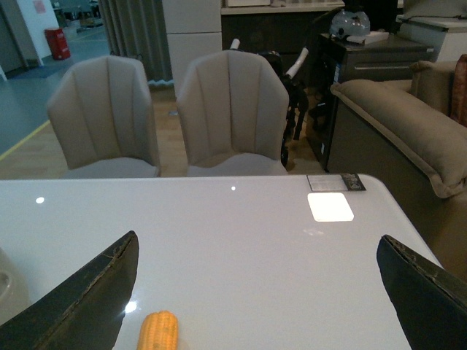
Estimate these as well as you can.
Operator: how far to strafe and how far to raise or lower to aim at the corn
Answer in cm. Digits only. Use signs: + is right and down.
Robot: -10.5, 28.7
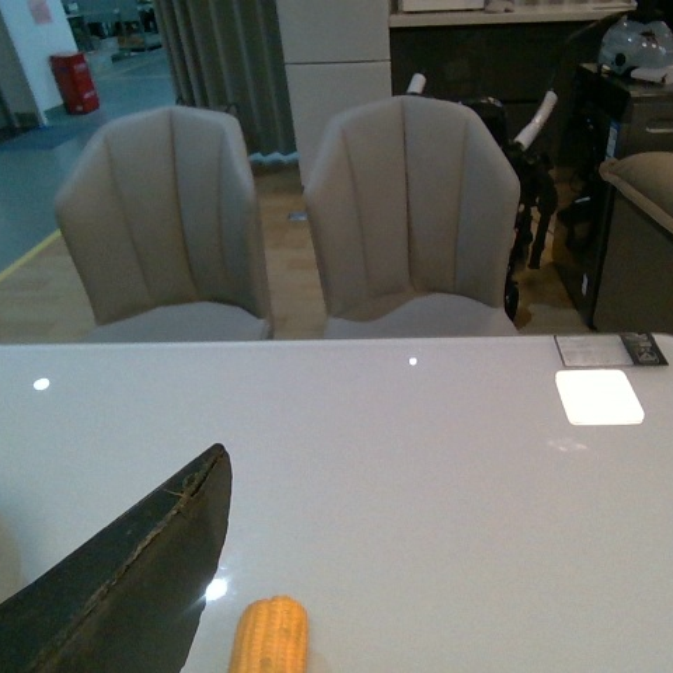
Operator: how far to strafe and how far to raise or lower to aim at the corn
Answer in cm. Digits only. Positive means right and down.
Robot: -10.5, 28.7
